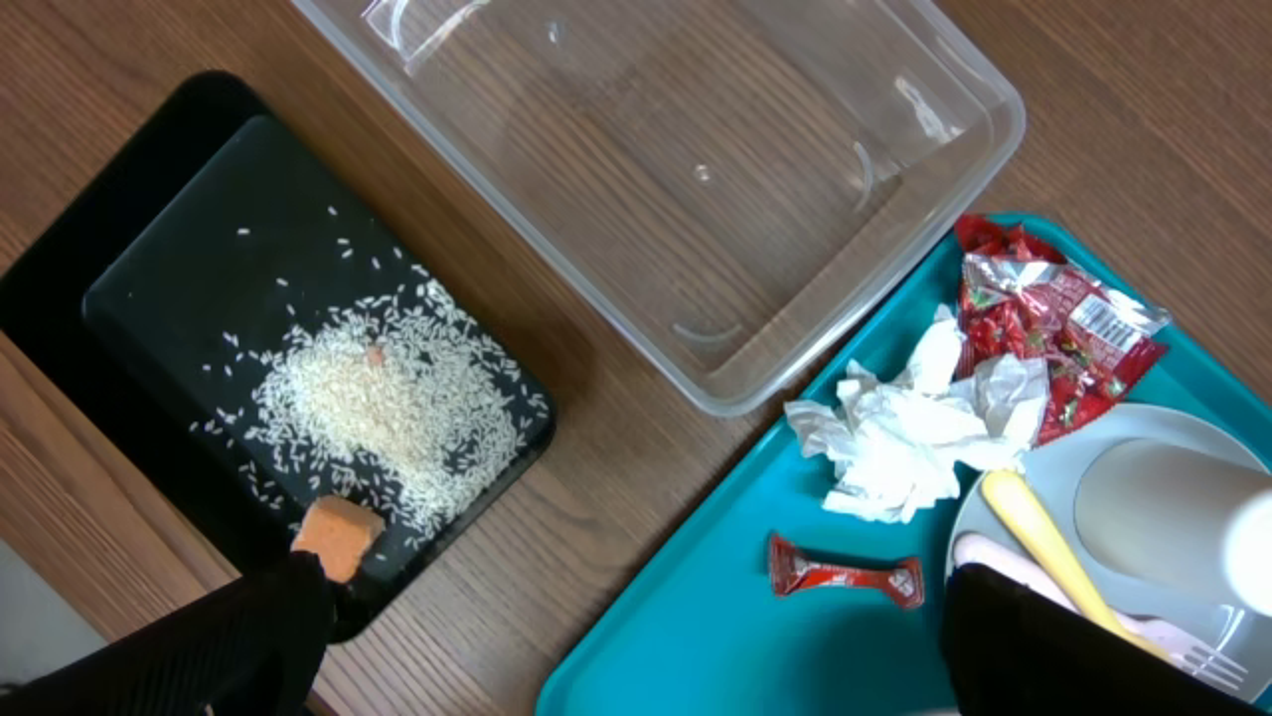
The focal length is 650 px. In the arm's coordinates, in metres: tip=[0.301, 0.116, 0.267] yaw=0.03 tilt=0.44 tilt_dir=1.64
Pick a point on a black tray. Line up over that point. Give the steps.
Black tray: pixel (144, 390)
Spot straight below the gripper: (643, 413)
Offset right in the picture ≈ -0.294 m
Offset up in the picture ≈ 0.008 m
Picture right, in the arm's axes = (cos(yaw), sin(yaw)) = (cos(0.03), sin(0.03)) = (1.000, 0.030)
Picture up, in the arm's axes = (-sin(yaw), cos(yaw)) = (-0.030, 1.000)
Move = offset right × picture right + offset up × picture up = -0.294 × (1.000, 0.030) + 0.008 × (-0.030, 1.000) = (-0.294, -0.001) m
Target = tip + move = (0.301, 0.116) + (-0.294, -0.001) = (0.007, 0.115) m
Length of the move = √((-0.294)² + (-0.001)²) = 0.294 m
Lined up already (within 0.02 m)? 0.294 ≥ 0.02, so no
